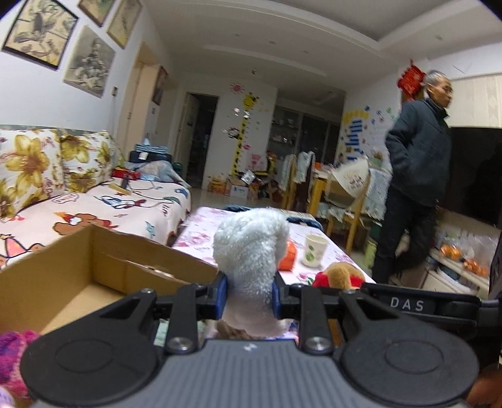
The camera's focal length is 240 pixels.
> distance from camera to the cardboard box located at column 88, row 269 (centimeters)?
approximately 27.1 cm
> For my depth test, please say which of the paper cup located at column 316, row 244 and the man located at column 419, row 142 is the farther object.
the man
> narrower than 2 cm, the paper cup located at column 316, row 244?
no
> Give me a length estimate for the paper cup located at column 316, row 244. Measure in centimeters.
approximately 8.8 cm
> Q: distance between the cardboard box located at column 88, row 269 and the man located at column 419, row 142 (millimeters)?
approximately 1291 mm
